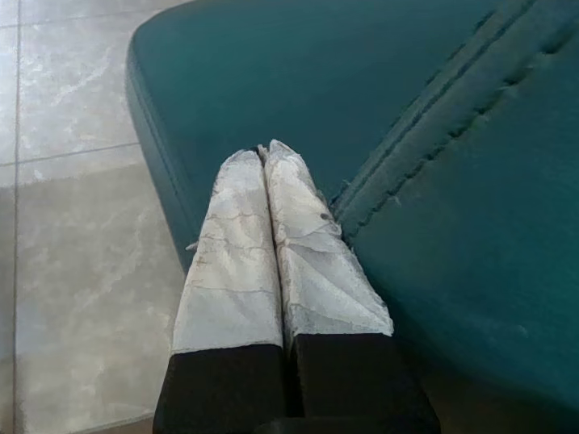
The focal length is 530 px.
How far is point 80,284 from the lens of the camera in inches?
33.63

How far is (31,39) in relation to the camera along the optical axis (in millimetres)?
1249

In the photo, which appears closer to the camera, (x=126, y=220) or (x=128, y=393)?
(x=128, y=393)

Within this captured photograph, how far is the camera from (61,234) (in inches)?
35.82

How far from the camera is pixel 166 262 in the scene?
0.90 meters

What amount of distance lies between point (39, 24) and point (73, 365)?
3.172ft

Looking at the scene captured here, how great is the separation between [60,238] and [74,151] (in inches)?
8.71

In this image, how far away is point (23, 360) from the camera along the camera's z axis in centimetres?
76.2

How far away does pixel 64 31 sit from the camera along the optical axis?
128.9 cm

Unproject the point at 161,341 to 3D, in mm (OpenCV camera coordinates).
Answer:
(-203, 195, 810)

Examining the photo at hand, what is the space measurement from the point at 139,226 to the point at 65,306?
0.647 ft

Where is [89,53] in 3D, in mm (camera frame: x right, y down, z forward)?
(-501, -409, 1243)

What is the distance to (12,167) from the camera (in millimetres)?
989

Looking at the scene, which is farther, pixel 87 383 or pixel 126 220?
pixel 126 220

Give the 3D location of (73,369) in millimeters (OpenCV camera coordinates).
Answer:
(-328, 232, 766)

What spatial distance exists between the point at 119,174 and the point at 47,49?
481 mm

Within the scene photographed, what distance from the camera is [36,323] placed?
80.0 centimetres

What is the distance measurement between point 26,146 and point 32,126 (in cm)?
6.3

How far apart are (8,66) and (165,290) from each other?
0.74 m

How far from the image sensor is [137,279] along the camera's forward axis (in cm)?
87.7
